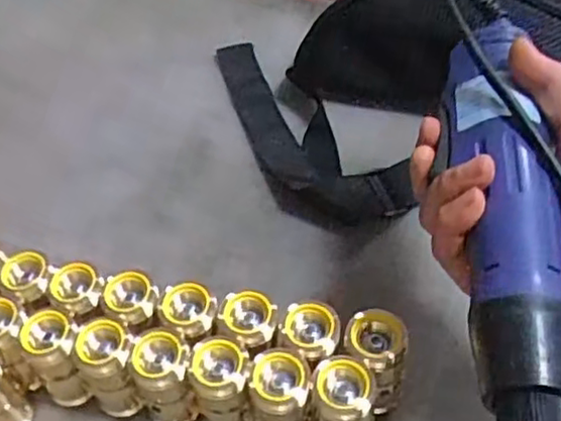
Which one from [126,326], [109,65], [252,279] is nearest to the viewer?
[126,326]

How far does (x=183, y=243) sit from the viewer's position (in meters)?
0.470

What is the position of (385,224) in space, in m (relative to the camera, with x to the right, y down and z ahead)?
(0.070, 0.009, 0.462)

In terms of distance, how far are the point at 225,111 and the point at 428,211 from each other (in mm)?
276

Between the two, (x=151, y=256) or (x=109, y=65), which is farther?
(x=109, y=65)

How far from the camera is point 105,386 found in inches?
14.42

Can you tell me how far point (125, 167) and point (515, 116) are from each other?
0.987 ft

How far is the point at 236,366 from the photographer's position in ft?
1.188

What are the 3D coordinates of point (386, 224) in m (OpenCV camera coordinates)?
(0.071, 0.009, 0.462)

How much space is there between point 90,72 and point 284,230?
22.5cm

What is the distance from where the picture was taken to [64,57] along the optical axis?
57.0cm

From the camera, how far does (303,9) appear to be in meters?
0.604

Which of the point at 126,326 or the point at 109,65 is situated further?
the point at 109,65

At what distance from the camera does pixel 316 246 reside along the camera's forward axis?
0.466 m

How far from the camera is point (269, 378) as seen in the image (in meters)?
0.350

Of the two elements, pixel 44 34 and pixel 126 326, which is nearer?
pixel 126 326

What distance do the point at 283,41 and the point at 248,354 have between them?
1.040ft

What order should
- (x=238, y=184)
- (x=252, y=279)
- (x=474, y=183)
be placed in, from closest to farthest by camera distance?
(x=474, y=183) → (x=252, y=279) → (x=238, y=184)

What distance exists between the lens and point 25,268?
398 millimetres

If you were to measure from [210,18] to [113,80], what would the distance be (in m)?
0.110

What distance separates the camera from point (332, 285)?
1.484 feet

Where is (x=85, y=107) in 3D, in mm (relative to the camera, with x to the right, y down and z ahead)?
(-158, -83, 549)

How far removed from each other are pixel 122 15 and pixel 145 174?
190mm
